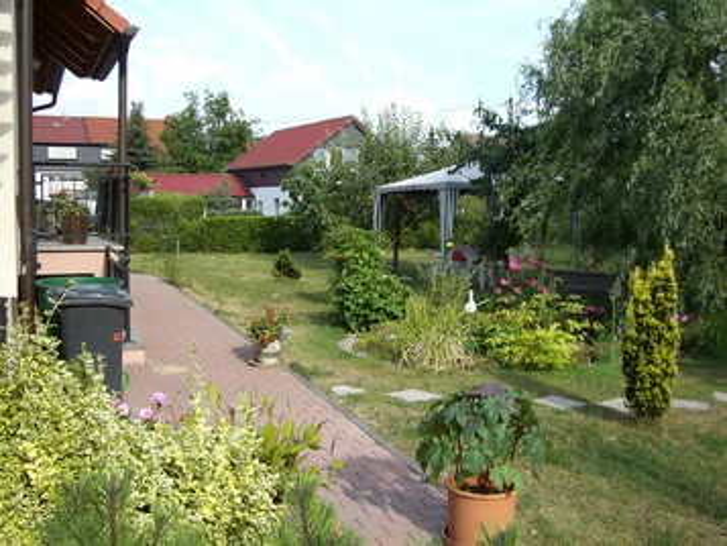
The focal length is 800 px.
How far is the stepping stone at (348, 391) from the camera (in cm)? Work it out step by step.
Opposite edges: (330, 390), (365, 390)
Physical span ≈ 33.8 cm
Span in pixels = 365 − 330 = 35 px
Distance = focal length × physical span ÷ span in pixels = 800 × 33.8 ÷ 35 = 772.6 cm
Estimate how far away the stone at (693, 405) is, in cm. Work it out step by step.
Opposite edges: (670, 403), (710, 407)
Physical span ≈ 38.4 cm
Span in pixels = √((710 − 670)² + (407 − 403)²) = 40 px
Distance = focal length × physical span ÷ span in pixels = 800 × 38.4 ÷ 40 = 768.0 cm
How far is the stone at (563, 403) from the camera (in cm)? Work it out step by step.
Opposite edges: (534, 399), (585, 404)
Physical span ≈ 47.8 cm
Span in pixels = √((585 − 534)² + (404 − 399)²) = 51 px
Distance = focal length × physical span ÷ span in pixels = 800 × 47.8 ÷ 51 = 749.8 cm
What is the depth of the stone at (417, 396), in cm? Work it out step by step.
Opposite edges: (387, 395), (440, 395)
Physical span ≈ 44.0 cm
Span in pixels = 440 − 387 = 53 px
Distance = focal length × physical span ÷ span in pixels = 800 × 44.0 ÷ 53 = 664.2 cm
